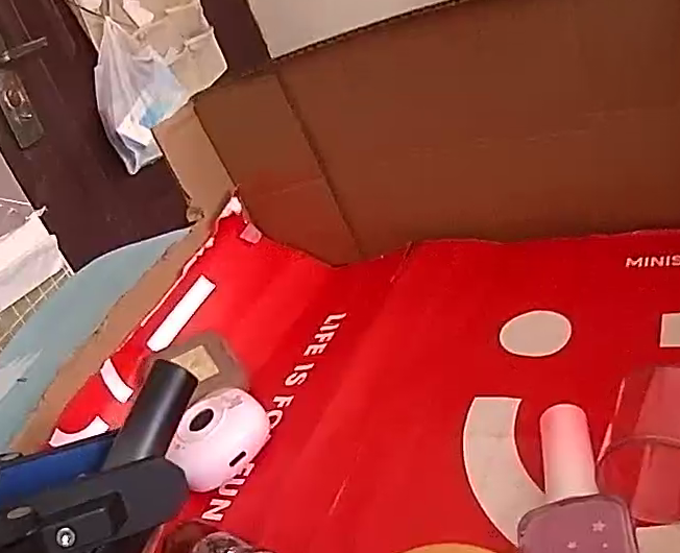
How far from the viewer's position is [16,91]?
1.032 meters

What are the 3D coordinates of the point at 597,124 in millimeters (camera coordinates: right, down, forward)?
(118, -77, 284)

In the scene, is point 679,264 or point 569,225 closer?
point 679,264

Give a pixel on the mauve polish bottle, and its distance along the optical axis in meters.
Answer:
(583,535), 0.158 meters

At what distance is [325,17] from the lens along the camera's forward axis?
1.519 meters

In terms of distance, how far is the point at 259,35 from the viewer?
5.272 feet

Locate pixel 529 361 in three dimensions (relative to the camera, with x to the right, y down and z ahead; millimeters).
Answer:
(79, 35, 259)

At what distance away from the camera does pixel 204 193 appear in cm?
39.4

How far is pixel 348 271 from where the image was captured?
396 mm

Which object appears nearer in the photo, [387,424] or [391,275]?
[387,424]

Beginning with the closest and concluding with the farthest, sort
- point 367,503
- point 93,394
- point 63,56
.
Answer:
point 367,503, point 93,394, point 63,56

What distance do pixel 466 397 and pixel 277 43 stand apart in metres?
1.544

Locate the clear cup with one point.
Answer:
[659, 439]

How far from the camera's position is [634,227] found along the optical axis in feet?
0.993

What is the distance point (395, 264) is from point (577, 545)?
0.231 m

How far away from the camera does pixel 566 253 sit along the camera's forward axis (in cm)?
31.5

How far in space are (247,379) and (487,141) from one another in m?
0.171

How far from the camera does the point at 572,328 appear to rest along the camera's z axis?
0.268 metres

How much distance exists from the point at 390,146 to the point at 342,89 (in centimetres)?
4.1
